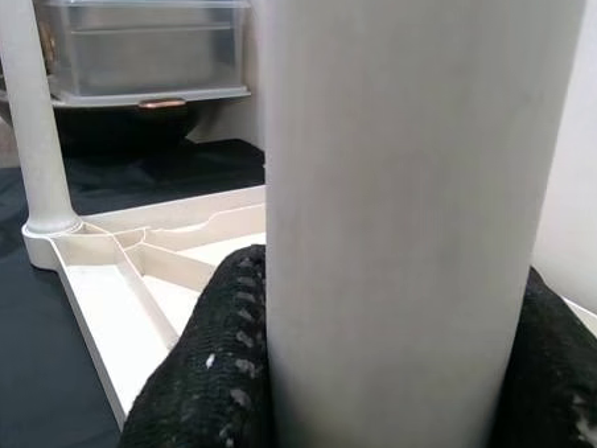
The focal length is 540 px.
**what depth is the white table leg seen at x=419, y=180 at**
5.4 cm or so.

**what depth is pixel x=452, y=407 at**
6.2 cm or so.

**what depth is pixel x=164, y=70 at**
64.2 cm or so.

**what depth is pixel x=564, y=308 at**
6.9 cm or so.

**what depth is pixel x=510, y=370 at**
6.7 cm or so.

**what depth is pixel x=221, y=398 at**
5.9 cm or so.

